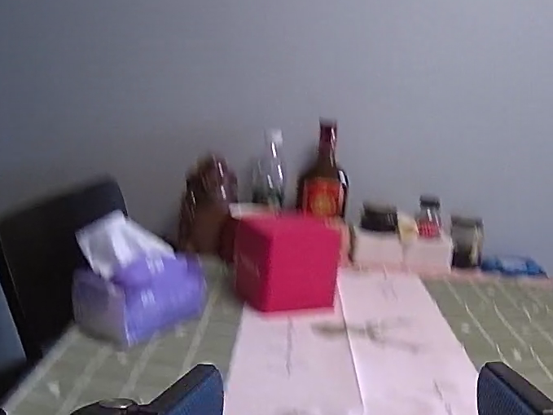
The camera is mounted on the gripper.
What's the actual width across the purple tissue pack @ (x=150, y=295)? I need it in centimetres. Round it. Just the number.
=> 9
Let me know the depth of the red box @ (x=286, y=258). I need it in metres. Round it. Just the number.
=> 0.82
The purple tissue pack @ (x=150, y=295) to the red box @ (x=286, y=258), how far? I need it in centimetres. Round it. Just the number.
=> 20
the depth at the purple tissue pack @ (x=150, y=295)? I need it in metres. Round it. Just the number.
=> 0.69
